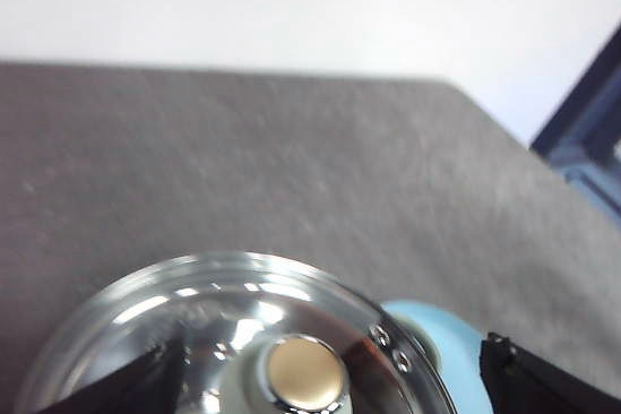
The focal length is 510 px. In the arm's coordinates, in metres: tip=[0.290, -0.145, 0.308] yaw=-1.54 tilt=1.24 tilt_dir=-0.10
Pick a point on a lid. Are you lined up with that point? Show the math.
Lid: pixel (293, 396)
Spot straight below the gripper: below the picture
Gap right in the picture ≈ 0.017 m
Gap up in the picture ≈ 0.060 m
Picture right, in the arm's axes = (cos(yaw), sin(yaw)) = (cos(-1.54), sin(-1.54)) = (0.031, -1.000)
Picture up, in the arm's axes = (-sin(yaw), cos(yaw)) = (1.000, 0.031)
Move = gap right · picture right + gap up · picture up = 0.017 · (0.031, -1.000) + 0.060 · (1.000, 0.031) = (0.061, -0.015) m
New position = tip + move = (0.290, -0.145) + (0.061, -0.015) = (0.351, -0.160) m
Distance to move = √(0.061² + (-0.015)²) = 0.063 m
Lined up (within 0.02 m)? 0.063 ≥ 0.02, so no
